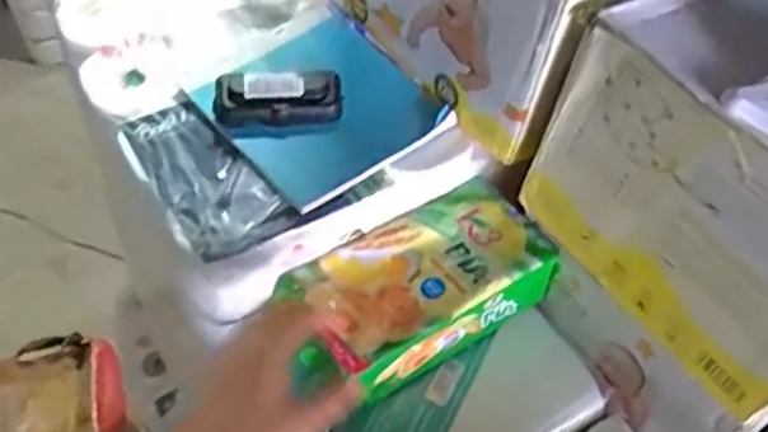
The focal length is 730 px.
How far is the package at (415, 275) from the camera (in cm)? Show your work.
Endpoints: (289, 376), (553, 244)
True span: about 25.1 cm
Apparent span = sqrt((553 - 289)^2 + (376 - 244)^2) = 295 px
Depth = focal length * true span / apparent span = 730 * 25.1 / 295 = 62.1 cm
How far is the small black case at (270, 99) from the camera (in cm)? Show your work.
Endpoints: (213, 102), (342, 98)
True span: about 11.0 cm
Apparent span = sqrt((342 - 213)^2 + (102 - 98)^2) = 129 px
Depth = focal length * true span / apparent span = 730 * 11.0 / 129 = 62.2 cm
